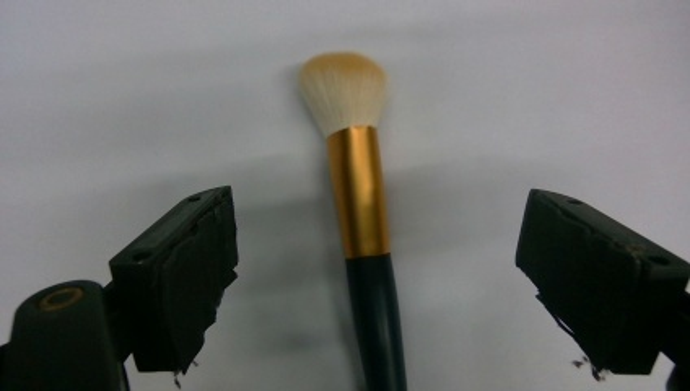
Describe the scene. A makeup brush with pale bristles, a gold-coloured ferrule and a dark handle lies on a plain, pale surface. Two black gripper fingers with worn edges are open on either side of it.
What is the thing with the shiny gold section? A makeup brush
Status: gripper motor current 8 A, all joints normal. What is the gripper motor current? 8 A
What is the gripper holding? Nothing; it's open
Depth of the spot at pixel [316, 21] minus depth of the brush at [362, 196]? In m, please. Roughly 0.029 meters.
